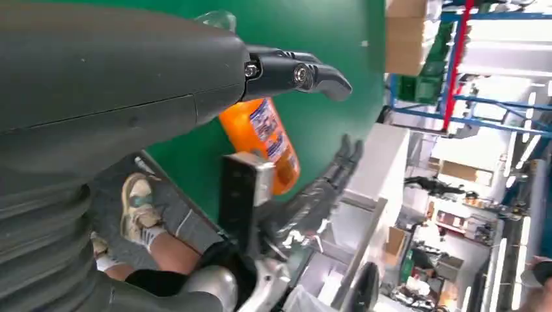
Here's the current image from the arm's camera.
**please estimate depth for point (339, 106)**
I'd estimate 74.2 centimeters.

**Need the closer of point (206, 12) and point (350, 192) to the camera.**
The closer one is point (206, 12).

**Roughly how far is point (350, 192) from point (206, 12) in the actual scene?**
~135.0 centimeters

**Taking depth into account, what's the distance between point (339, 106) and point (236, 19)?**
It comes to 43.1 centimeters.

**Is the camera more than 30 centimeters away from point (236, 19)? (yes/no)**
Yes.

